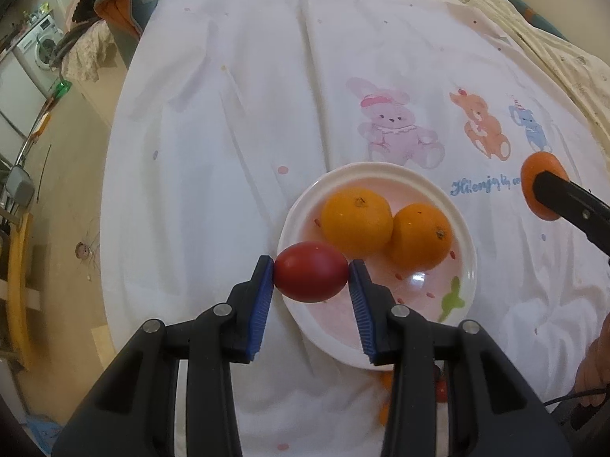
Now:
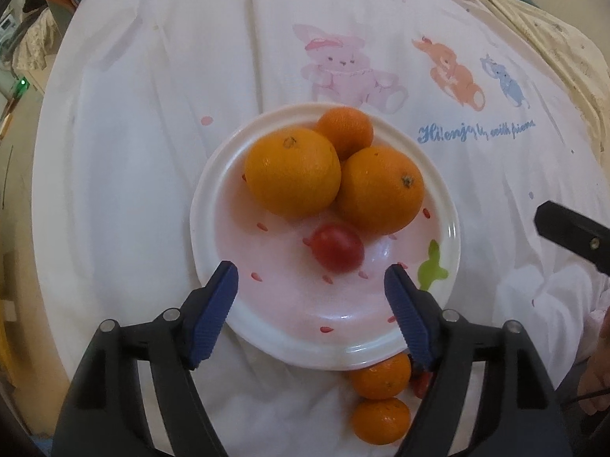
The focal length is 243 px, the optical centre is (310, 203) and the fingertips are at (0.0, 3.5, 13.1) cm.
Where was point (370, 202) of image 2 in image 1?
[411, 247]
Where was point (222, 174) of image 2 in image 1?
[301, 220]
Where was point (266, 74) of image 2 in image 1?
[330, 131]
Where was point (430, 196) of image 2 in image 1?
[456, 241]
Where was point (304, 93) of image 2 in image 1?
[361, 150]
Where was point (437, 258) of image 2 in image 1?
[457, 291]
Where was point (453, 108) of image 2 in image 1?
[482, 161]
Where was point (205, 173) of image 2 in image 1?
[289, 219]
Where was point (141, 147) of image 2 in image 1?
[226, 188]
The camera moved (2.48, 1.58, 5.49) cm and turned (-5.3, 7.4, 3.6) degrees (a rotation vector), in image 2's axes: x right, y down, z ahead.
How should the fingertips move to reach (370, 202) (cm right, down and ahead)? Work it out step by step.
In image 1: (411, 247)
Lens distortion: too large to triangulate
Estimated depth ≈ 14.7 cm
Right of the camera = (x - centre x) × depth / focal length = (370 - 310) × 14.7 / 243 = 3.6 cm
Down from the camera = (y - centre y) × depth / focal length = (202 - 203) × 14.7 / 243 = -0.1 cm
From the fingertips = (right, down, depth) - fingertips = (3.6, -0.1, 14.7) - (0.0, 3.5, 13.1) = (3.6, -3.6, 1.6) cm
If I closed now, would that point be between the fingertips? no
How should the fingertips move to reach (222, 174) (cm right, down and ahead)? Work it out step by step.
In image 1: (301, 220)
Lens distortion: too large to triangulate
Estimated depth ≈ 15.8 cm
Right of the camera ≈ -6.1 cm
Down from the camera ≈ -2.0 cm
From the fingertips = (right, down, depth) - fingertips = (-6.1, -2.0, 15.8) - (0.0, 3.5, 13.1) = (-6.1, -5.5, 2.7) cm
If I closed now, would that point be between the fingertips? no
